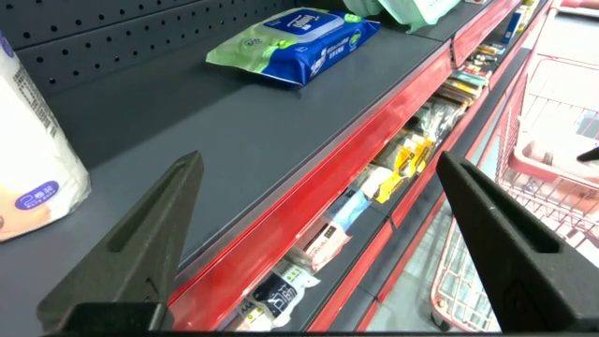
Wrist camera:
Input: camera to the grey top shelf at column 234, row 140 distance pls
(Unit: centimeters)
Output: 27.8 cm
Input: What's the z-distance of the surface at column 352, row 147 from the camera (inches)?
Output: 11.5 in
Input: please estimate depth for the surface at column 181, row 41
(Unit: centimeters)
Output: 40.8 cm
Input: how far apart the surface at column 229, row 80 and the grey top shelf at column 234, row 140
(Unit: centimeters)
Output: 11.6 cm
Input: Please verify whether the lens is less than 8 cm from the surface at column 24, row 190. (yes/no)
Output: no
